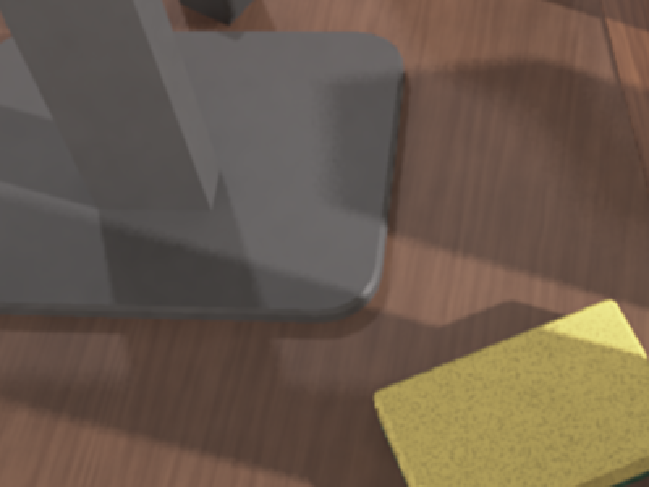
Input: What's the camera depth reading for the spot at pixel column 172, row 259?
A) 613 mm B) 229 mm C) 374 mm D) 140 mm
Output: A
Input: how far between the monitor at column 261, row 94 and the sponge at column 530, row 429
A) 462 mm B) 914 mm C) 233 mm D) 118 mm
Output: C
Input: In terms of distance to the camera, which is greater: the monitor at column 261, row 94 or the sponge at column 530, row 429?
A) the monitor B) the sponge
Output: A
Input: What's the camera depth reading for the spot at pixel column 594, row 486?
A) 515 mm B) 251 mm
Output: A
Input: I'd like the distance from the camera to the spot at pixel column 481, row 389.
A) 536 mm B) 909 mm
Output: A
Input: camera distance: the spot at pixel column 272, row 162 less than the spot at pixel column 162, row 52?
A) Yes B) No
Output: B
